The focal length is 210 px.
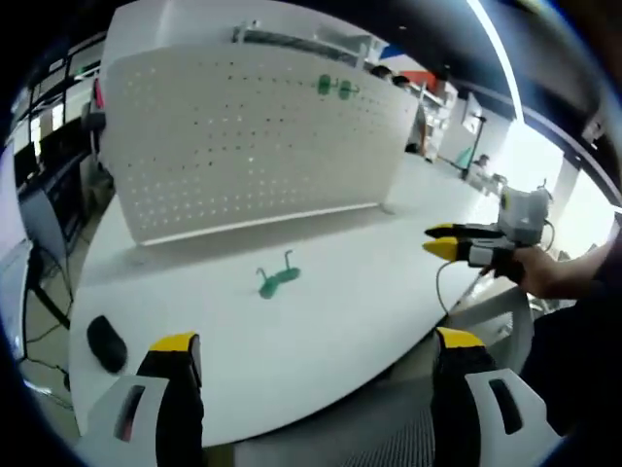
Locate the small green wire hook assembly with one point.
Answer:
(276,282)

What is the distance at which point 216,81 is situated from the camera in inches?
8.95

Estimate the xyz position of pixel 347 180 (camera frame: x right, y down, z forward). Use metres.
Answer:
(0.085, -0.147, 0.512)

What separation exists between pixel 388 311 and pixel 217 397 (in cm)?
29.9

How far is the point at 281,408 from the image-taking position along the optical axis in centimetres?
18.5

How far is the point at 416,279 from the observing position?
1.319 feet

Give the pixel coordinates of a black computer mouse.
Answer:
(106, 343)

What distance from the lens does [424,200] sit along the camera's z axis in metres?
0.79

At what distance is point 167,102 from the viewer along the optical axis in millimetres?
206

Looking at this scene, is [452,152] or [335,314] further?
[452,152]

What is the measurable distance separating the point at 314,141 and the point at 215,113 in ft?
0.68

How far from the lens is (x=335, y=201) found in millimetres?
541

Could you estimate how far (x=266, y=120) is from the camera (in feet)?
1.04

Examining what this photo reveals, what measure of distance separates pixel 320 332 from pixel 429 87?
504.6 cm

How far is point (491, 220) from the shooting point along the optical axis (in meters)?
0.88

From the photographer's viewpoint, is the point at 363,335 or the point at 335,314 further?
the point at 335,314

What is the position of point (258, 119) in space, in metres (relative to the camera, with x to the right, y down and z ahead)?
(-0.098, -0.206, 0.308)

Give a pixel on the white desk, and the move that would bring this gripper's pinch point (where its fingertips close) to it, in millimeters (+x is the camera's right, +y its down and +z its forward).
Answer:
(321,321), offset (13, 76, 173)

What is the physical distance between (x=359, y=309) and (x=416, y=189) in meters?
0.78

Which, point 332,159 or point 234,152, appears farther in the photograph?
point 332,159
